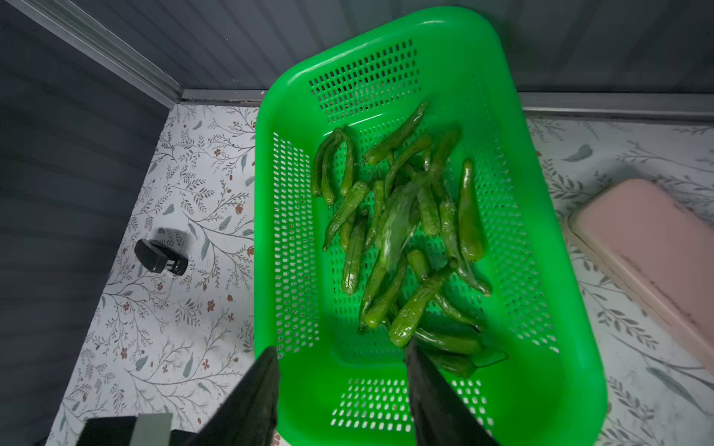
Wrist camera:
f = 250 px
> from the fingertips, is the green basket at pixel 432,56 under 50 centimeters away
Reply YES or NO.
YES.
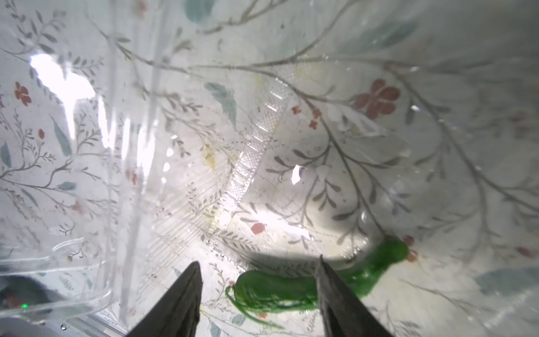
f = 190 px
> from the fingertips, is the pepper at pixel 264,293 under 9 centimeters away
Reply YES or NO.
YES.
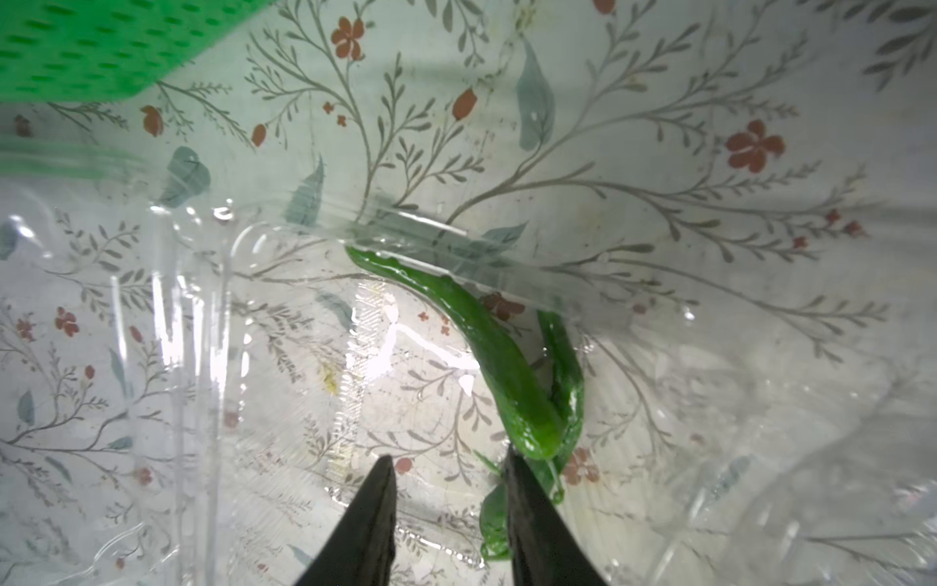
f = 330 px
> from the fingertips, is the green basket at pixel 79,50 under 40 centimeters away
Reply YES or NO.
YES.
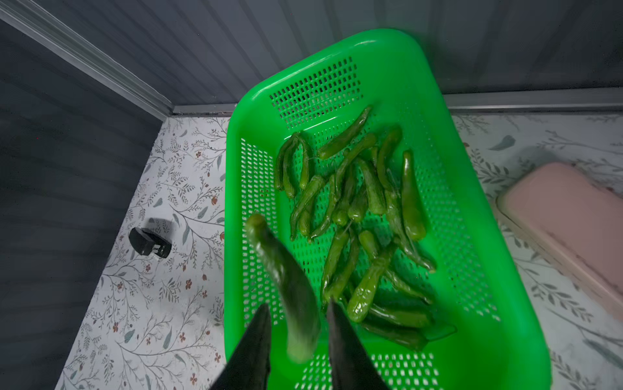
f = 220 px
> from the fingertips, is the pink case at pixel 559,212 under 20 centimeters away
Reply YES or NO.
NO.
